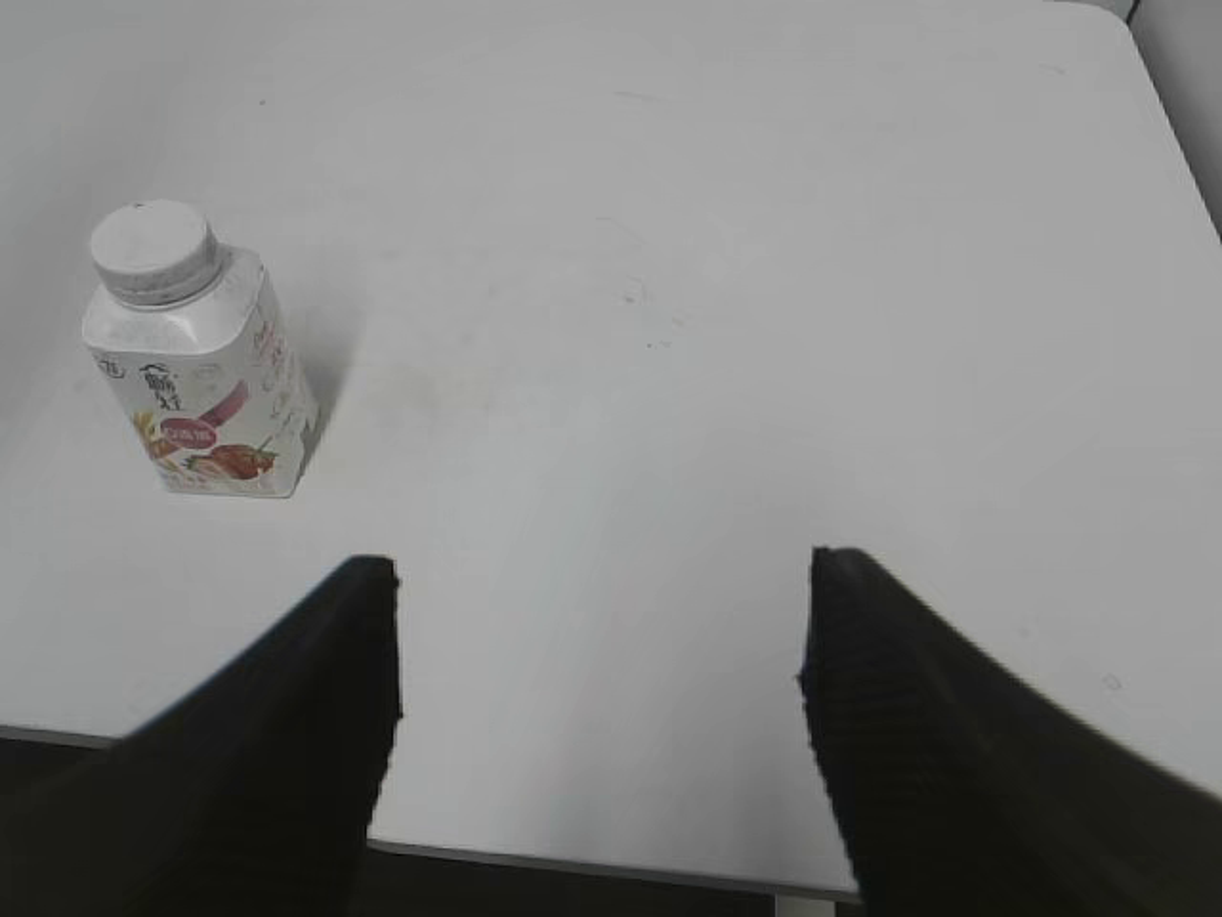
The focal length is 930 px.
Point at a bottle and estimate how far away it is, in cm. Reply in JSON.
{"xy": [184, 325], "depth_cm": 31.5}
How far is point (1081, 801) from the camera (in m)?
0.068
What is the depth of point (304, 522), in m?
0.390
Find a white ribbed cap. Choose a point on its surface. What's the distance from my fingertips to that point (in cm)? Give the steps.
Where the fingertips would meet: pixel (606, 619), depth ≈ 12.1 cm
White ribbed cap: pixel (155, 249), depth ≈ 30.4 cm
Forward = object depth − fingertip depth = 30.4 − 12.1 = 18.3 cm
Right of the fingertips ≈ -14.7 cm
Down from the fingertips ≈ -8.1 cm
Straight-line distance = √(forward² + right² + down²) = √(18.3² + (-14.7)² + (-8.1)²) = 24.8 cm
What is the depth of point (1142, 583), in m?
0.378
